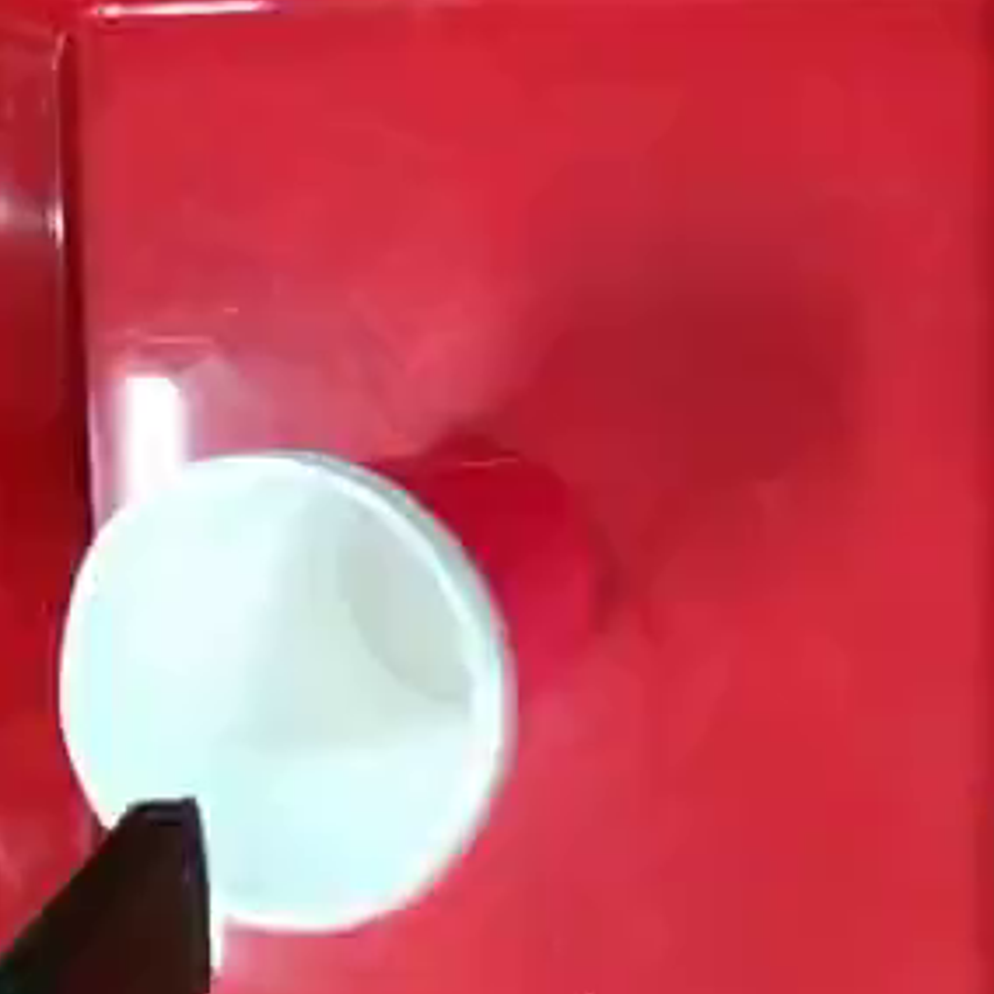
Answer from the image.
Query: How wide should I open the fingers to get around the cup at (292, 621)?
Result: about 6.9 centimetres
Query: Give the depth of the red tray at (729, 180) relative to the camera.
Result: about 29.2 centimetres
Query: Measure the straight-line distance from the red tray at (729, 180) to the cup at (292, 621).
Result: about 13.7 centimetres
